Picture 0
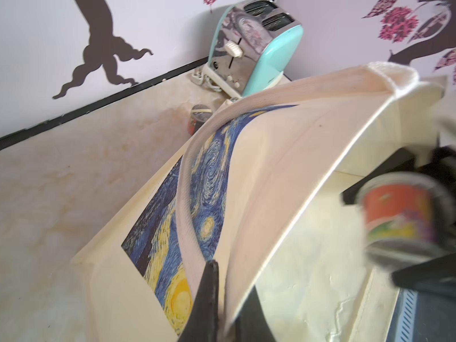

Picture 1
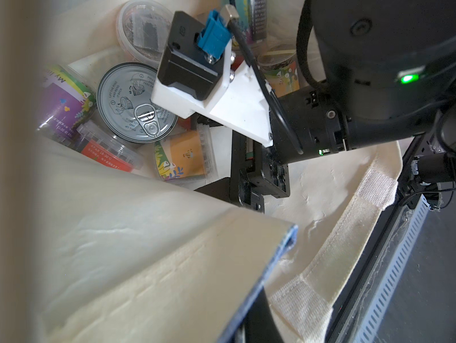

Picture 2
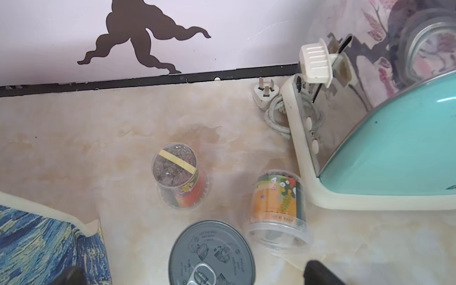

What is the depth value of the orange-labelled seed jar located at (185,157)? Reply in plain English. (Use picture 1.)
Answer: Roughly 23.1 centimetres from the viewpoint.
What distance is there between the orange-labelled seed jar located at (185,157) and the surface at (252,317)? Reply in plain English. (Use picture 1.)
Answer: I'd say 18.8 centimetres.
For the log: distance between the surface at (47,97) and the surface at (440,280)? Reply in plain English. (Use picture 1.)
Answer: It's about 75.6 centimetres.
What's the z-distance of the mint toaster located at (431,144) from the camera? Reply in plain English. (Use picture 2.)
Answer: Depth: 20.5 centimetres.
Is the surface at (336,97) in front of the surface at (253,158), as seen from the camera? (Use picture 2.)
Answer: yep
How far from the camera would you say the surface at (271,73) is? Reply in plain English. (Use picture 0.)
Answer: Close to 56.4 centimetres.
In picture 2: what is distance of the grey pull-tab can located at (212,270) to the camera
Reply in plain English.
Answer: Its depth is about 19.9 centimetres.
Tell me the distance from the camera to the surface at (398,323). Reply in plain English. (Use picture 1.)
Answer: 36.7 centimetres or so.
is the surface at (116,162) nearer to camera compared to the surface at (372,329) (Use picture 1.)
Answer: yep
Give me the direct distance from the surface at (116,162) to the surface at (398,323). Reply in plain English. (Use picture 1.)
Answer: Around 55.5 centimetres, point to point.
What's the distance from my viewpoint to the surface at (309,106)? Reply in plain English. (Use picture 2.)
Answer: About 27.7 centimetres from the camera.
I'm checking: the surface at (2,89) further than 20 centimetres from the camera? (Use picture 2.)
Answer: yep
